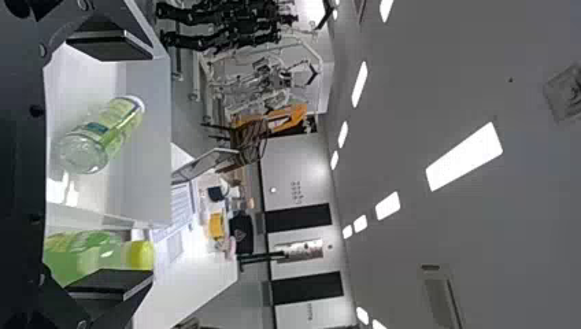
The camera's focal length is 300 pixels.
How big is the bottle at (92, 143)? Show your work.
Real span: about 14.7 cm
Endpoints: (64, 166), (143, 106)
Span in the image = sqrt((143 - 64)^2 + (166 - 106)^2) = 99 px
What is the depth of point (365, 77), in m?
4.979
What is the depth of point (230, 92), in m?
4.656
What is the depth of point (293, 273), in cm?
669.7
